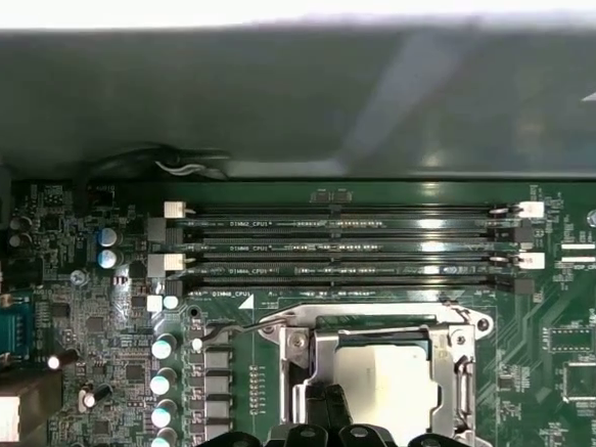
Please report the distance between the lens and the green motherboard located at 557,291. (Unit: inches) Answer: Roughly 7.1 inches.
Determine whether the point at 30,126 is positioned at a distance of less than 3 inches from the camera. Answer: No.
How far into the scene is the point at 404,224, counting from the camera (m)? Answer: It's about 0.176 meters away.
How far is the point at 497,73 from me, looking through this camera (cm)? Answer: Roughly 7.2 centimeters from the viewpoint.
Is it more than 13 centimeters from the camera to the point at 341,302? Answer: Yes.
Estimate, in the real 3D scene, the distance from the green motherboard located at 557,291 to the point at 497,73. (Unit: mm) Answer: The distance is about 145 millimeters.
